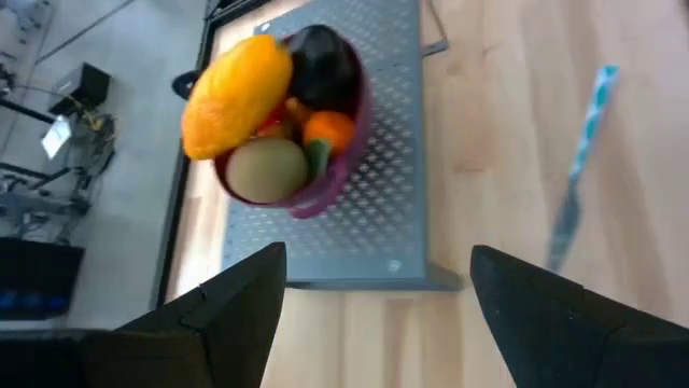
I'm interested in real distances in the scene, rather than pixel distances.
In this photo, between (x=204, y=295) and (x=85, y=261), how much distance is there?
2.73 metres

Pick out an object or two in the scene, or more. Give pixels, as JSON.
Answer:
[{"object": "toy fruit", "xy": [269, 123]}]

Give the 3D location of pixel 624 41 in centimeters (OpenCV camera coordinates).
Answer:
(28.6, -16.1, 35.6)

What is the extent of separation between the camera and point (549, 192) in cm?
35.2

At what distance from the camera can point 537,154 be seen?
36.7cm

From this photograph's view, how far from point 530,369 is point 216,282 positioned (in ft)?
0.24

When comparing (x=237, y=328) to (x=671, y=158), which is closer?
(x=237, y=328)

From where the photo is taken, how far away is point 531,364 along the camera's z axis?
78 millimetres

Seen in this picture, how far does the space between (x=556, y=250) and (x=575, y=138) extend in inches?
4.63

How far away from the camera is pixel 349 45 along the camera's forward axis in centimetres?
24.3

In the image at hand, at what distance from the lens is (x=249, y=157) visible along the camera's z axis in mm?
237

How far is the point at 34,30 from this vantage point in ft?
11.75

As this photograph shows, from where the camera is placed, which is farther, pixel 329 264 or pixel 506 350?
pixel 329 264

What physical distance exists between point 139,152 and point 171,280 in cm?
209.9

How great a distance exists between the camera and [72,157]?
2700mm

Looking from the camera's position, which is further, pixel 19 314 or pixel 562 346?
pixel 19 314

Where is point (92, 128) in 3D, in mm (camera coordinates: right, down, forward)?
(-1998, -539, 2695)

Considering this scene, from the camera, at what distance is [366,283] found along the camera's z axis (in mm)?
284
